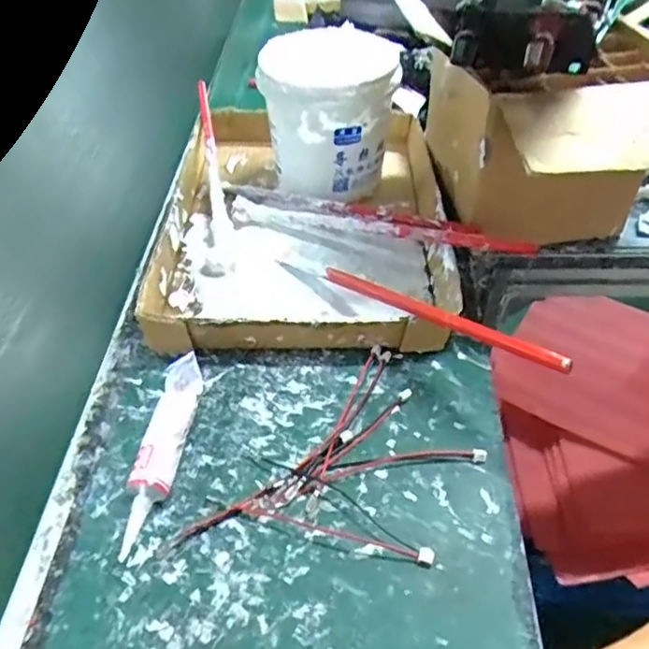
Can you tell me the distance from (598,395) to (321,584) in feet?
2.249

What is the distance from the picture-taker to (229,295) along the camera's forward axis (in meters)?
0.489

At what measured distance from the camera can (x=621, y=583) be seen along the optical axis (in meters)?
0.742

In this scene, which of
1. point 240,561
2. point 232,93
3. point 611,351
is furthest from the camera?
point 611,351

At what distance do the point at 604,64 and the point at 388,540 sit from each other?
38.7 centimetres

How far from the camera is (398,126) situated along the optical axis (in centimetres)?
66.1

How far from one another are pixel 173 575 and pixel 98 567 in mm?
44

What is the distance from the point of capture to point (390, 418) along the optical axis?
0.404 metres

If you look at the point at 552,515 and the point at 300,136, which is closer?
the point at 300,136

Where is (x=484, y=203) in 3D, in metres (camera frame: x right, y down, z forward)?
(0.137, -0.104, 0.509)

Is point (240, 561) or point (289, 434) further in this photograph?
point (289, 434)

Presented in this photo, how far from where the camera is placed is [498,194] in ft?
1.588

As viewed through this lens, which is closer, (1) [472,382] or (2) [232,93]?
(1) [472,382]

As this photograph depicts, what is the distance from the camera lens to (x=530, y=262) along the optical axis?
53.2 centimetres

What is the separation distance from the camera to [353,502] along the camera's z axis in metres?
0.361

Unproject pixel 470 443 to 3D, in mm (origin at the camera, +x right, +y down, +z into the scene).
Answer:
(95, 77, 386)

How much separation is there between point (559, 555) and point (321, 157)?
603mm

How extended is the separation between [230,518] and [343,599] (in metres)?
0.082

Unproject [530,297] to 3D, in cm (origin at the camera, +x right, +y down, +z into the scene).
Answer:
(19.8, -2.6, 57.0)

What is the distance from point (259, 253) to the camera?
0.518 m

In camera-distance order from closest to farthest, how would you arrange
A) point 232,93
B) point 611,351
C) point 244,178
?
point 244,178, point 232,93, point 611,351

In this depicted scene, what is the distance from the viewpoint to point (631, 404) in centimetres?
87.6

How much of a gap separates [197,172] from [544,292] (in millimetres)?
356
